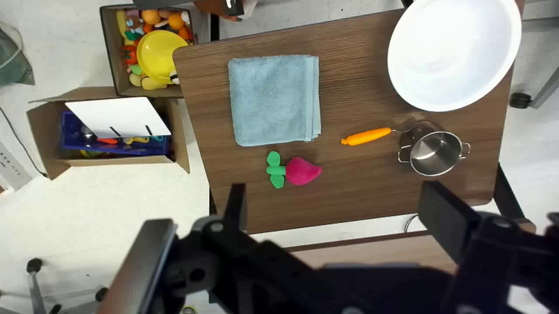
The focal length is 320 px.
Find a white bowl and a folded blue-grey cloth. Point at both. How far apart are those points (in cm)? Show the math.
White bowl: at (452, 52), depth ≈ 58.5 cm
Folded blue-grey cloth: at (275, 100), depth ≈ 61.2 cm
Gap in the image plane ≈ 33.4 cm
Depth gap = 61.2 - 58.5 = 2.7 cm
Straight-line distance = √(gap in the image plane² + depth gap²) = √(33.4² + 2.7²) = 33.5 cm
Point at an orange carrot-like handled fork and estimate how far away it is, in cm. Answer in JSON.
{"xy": [367, 136], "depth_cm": 64.7}
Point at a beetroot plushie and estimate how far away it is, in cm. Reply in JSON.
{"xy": [301, 171], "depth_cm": 65.8}
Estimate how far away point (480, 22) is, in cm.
54.8
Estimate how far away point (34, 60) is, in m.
1.311
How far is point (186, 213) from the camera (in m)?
1.697
